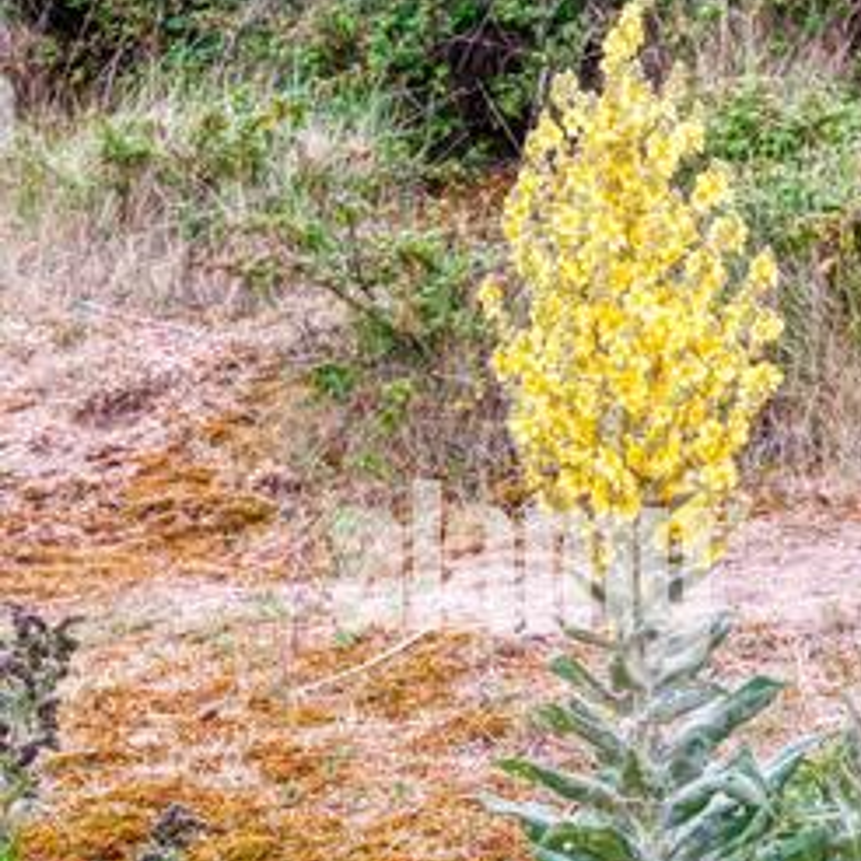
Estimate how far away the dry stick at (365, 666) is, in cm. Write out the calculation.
Endpoints: (295, 697), (437, 630)
Physical size ≈ 40.4 cm
Size in pixels = √((437 - 295)² + (697 - 630)²) = 157 px
Focal length ≈ 1960 px
Distance from the camera = focal length · physical size / size in pixels = 1960 · 40.4 / 157 = 504.4 cm
